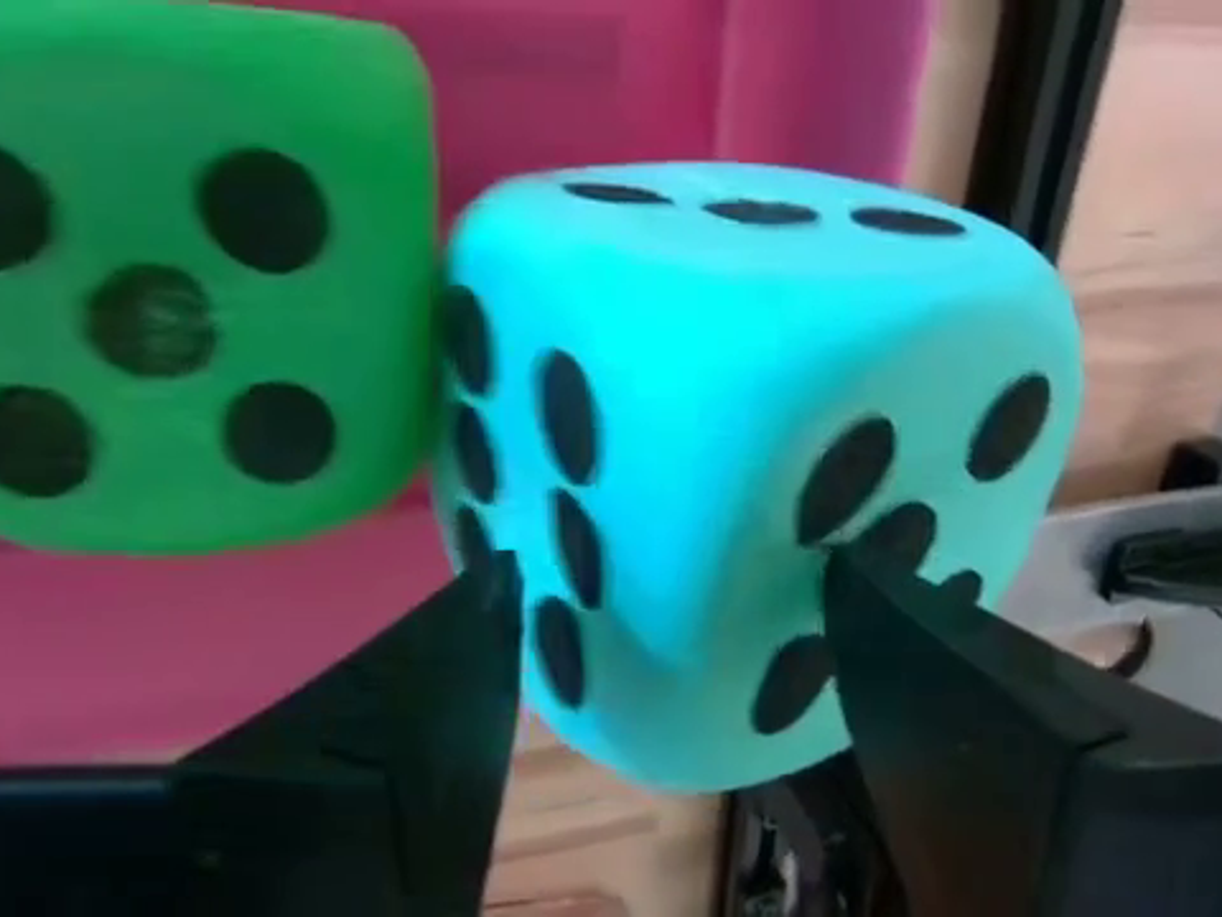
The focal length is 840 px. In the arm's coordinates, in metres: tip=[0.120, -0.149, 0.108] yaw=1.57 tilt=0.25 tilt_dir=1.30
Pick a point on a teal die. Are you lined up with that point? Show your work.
Teal die: at (765, 345)
Spot straight below the gripper: (694, 597)
Error right in the picture ≈ 0.005 m
Error up in the picture ≈ 0.035 m
Picture right, in the arm's axes = (cos(yaw), sin(yaw)) = (cos(1.57), sin(1.57)) = (0.001, 1.000)
Picture up, in the arm's axes = (-sin(yaw), cos(yaw)) = (-1.000, 0.001)
Move = error right × picture right + error up × picture up = 0.005 × (0.001, 1.000) + 0.035 × (-1.000, 0.001) = (-0.035, 0.005) m
New position = tip + move = (0.120, -0.149) + (-0.035, 0.005) = (0.085, -0.144) m
Distance to move = √((-0.035)² + 0.005²) = 0.035 m
Lined up (within 0.02 m)? 0.035 ≥ 0.02, so no
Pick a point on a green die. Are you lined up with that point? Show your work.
Green die: at (120, 177)
Spot straight below the gripper: (694, 597)
Error right in the picture ≈ -0.067 m
Error up in the picture ≈ 0.050 m
Picture right, in the arm's axes = (cos(yaw), sin(yaw)) = (cos(1.57), sin(1.57)) = (0.001, 1.000)
Picture up, in the arm's axes = (-sin(yaw), cos(yaw)) = (-1.000, 0.001)
Move = error right × picture right + error up × picture up = -0.067 × (0.001, 1.000) + 0.050 × (-1.000, 0.001) = (-0.050, -0.067) m
New position = tip + move = (0.120, -0.149) + (-0.050, -0.067) = (0.070, -0.216) m
Distance to move = √((-0.050)² + (-0.067)²) = 0.084 m
Lined up (within 0.02 m)? 0.084 ≥ 0.02, so no
